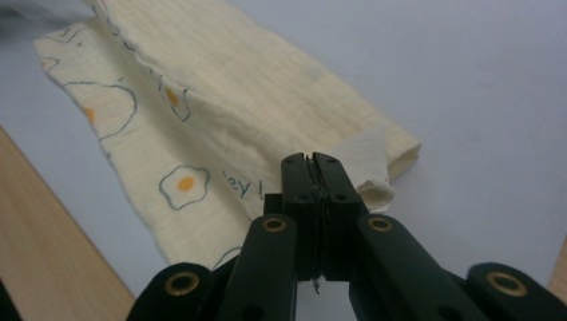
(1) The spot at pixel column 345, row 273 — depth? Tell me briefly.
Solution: About 7.8 cm.
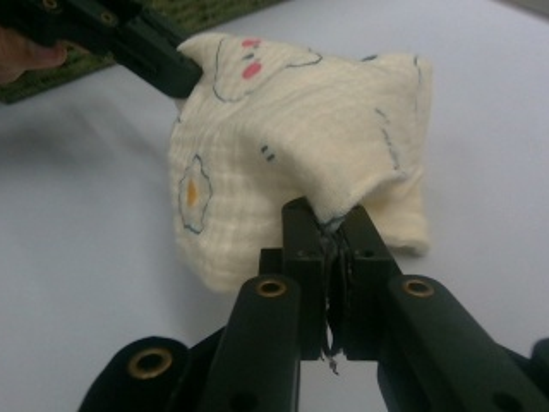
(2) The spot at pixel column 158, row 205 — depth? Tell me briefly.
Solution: About 24.1 cm.
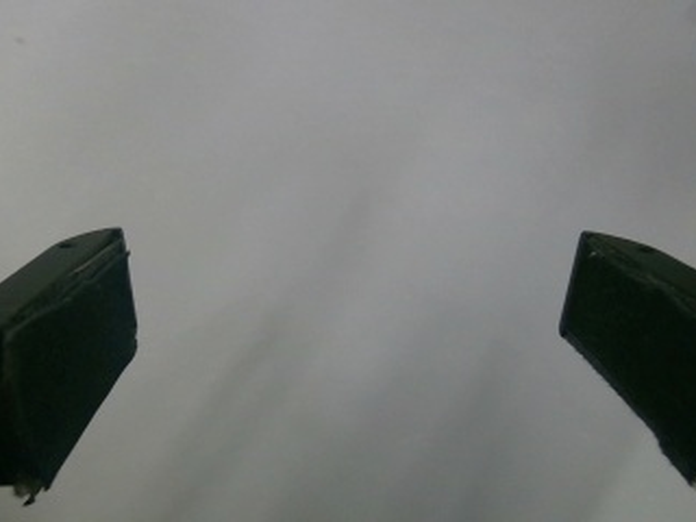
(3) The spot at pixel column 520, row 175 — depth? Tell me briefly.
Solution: About 20.5 cm.
